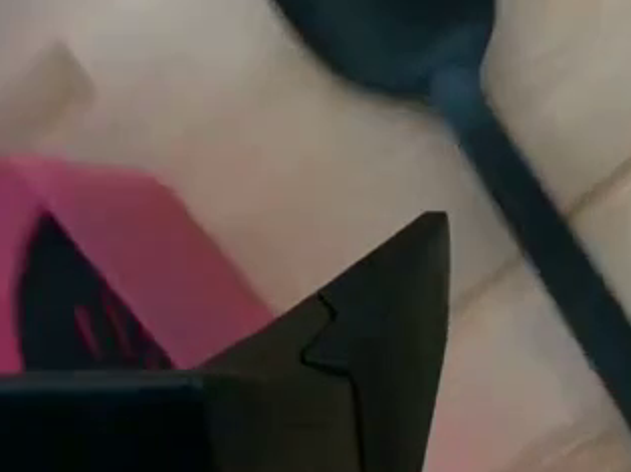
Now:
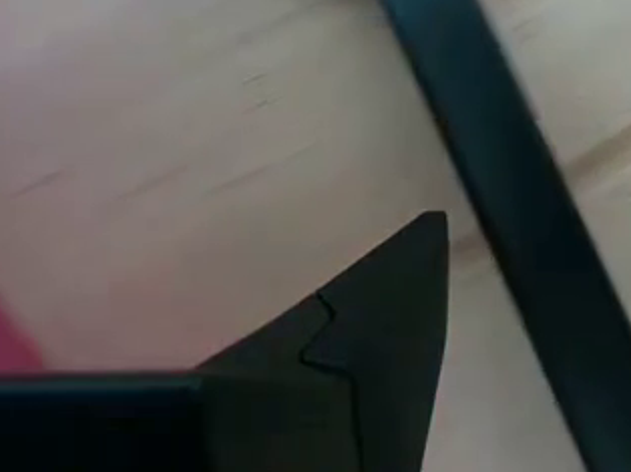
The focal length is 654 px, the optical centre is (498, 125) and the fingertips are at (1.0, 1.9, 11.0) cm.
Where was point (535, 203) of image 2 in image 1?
[549, 230]
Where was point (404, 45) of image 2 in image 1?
[469, 155]
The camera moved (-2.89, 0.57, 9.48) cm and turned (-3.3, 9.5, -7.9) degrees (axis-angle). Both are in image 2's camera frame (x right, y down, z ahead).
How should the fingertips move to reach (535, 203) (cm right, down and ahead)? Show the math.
Match in image 1: (549, 230)
Lens distortion: small
Without the rotation = (549, 230) rotated by (3.3, -9.5, 7.9) degrees = (428, 190)
Parallax in x = 428 - 535 = -107 px
Pixels from centre = 428 - 498 = -70 px
Depth = (focal length * move right - pixels from centre * move ahead) / parallax = (654 * (-2.89) - (-70) * 9.48) / (-107) = (-1890.06 - (-663.6)) / (-107) = -1226.46 / (-107) = 11.5 cm
Right of the camera = (x - centre x) * depth / focal length = (535 - 498) * 11.5 / 654 = 0.7 cm
Down from the camera = (y - centre y) * depth / focal length = (203 - 125) * 11.5 / 654 = 1.4 cm
Offset = (right, down, depth) - fingertips = (0.7, 1.4, 11.5) - (1.0, 1.9, 11.0) = (-0.3, -0.5, 0.5) cm
Would the fingertips close on that exact spot? maybe
